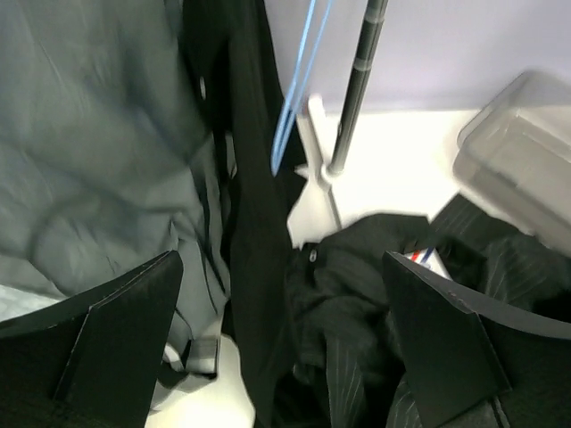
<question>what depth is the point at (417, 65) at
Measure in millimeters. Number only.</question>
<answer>665</answer>
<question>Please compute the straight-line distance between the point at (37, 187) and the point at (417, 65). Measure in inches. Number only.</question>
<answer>25.8</answer>
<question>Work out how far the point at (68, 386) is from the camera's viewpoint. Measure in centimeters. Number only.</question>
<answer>7.2</answer>
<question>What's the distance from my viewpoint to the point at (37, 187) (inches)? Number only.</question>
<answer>10.7</answer>
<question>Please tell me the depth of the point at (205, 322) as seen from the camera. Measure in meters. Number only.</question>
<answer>0.467</answer>
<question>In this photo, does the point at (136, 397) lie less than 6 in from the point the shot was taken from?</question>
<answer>yep</answer>
